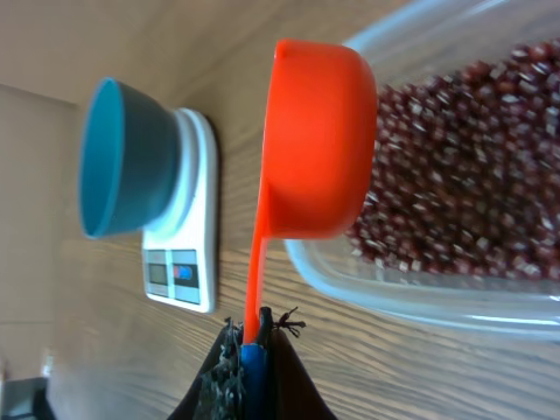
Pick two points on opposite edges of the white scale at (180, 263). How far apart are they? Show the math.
Real size ≈ 21.2 cm
Opposite edges: (178, 305), (181, 108)
Size in pixels = √((181 − 178)² + (305 − 108)²) = 197 px
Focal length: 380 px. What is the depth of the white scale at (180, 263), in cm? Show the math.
Distance from the camera = focal length × real size ÷ size in pixels = 380 × 21.2 ÷ 197 = 40.9 cm
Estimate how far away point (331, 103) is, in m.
0.100
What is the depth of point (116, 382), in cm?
58.5
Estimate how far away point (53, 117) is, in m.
1.056
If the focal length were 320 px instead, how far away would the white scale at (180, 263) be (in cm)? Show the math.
Distance from the camera = focal length × real size ÷ size in pixels = 320 × 21.2 ÷ 197 = 34.4 cm
